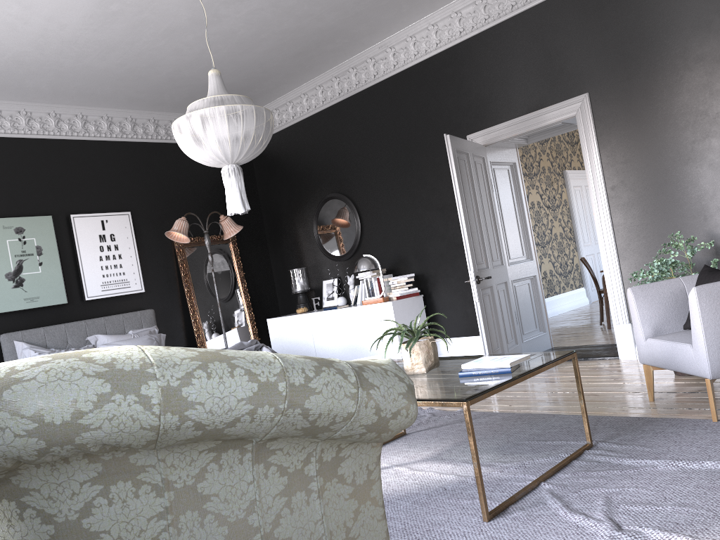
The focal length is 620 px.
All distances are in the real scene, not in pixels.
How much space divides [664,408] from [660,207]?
219 centimetres

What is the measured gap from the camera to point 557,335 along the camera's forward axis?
826cm

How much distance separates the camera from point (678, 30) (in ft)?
17.2

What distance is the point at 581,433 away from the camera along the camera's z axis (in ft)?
12.6

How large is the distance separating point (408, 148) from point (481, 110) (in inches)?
42.0

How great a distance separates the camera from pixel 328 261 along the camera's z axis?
28.4 feet

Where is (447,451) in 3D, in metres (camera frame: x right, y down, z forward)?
(0.56, 1.08, 3.96)

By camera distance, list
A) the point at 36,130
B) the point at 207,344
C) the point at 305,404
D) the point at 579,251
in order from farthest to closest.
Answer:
the point at 579,251 → the point at 207,344 → the point at 36,130 → the point at 305,404

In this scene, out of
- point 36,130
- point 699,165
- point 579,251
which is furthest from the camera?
point 579,251

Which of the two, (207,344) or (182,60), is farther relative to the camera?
(207,344)

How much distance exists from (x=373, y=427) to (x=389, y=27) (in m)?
6.23

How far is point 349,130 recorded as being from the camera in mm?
8060

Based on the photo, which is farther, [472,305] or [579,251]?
[579,251]

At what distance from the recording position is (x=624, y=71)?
559cm

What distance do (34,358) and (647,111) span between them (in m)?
5.56

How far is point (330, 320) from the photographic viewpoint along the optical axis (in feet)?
25.6

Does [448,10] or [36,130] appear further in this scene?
[36,130]

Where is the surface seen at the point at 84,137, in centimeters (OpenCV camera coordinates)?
(-343, -180, 776)

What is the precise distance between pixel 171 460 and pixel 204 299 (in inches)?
290

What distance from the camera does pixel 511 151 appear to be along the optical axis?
7119 mm

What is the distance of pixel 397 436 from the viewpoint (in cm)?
450

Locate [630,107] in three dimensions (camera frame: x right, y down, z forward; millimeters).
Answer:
(2426, -1573, 5594)

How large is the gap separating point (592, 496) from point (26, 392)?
8.29 ft
